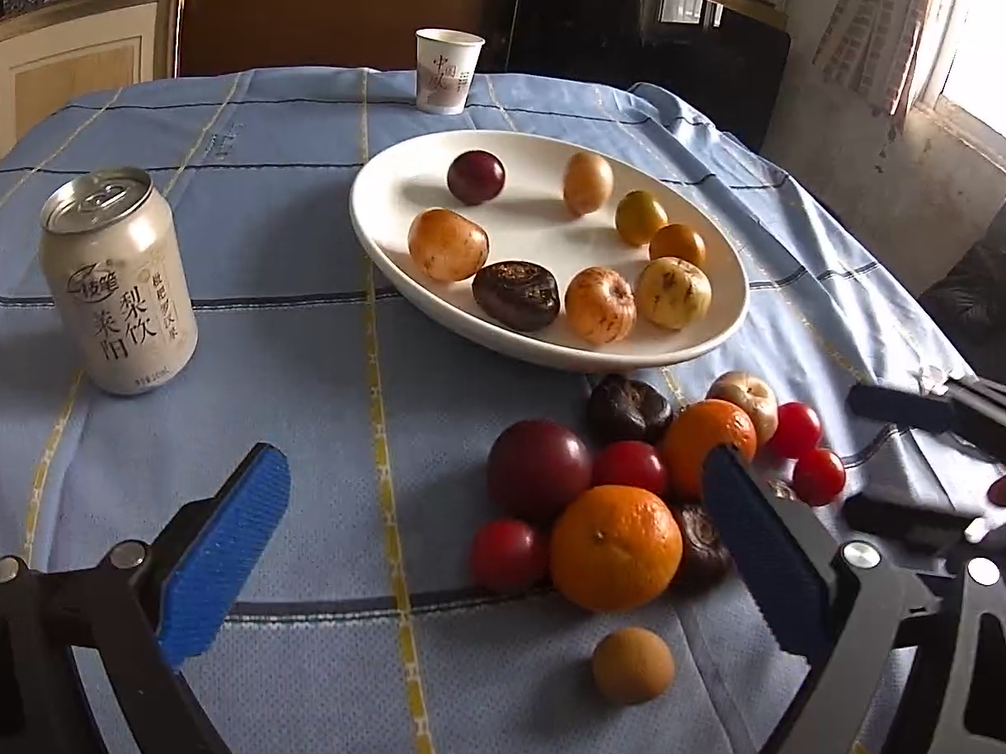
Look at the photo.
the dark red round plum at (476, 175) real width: 39 mm
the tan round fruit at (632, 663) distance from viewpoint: 130 mm
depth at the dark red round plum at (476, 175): 329 mm
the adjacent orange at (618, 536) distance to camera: 149 mm
